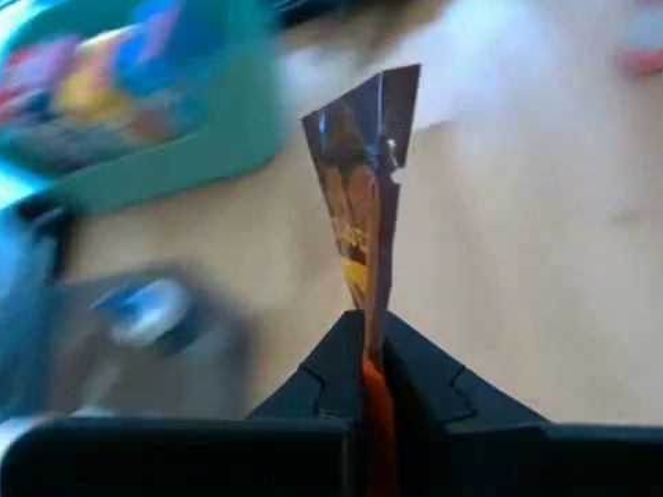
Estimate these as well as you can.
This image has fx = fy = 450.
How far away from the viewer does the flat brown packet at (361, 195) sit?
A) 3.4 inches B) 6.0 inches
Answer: A
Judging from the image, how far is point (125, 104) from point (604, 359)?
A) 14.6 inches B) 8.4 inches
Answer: A
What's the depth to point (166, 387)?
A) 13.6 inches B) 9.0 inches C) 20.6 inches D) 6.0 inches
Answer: A
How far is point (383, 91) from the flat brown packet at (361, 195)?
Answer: 0.8 inches
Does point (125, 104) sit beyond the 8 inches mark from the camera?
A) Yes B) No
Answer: A
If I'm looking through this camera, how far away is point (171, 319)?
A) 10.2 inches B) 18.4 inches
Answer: A
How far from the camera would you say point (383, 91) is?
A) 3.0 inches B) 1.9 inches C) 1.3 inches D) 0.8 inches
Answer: A
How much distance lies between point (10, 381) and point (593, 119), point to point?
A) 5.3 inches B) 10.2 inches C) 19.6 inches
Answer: C
